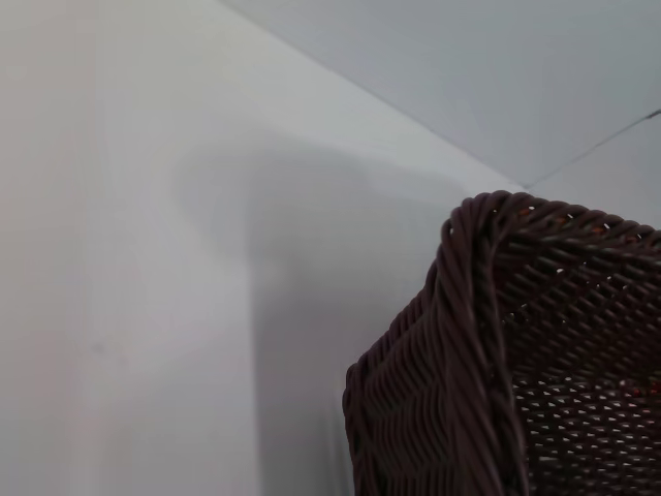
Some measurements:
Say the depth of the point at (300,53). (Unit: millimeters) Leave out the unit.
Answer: 420
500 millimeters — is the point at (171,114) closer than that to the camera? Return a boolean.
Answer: true
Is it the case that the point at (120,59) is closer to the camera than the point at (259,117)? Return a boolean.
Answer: true
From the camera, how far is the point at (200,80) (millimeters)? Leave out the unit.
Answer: 348
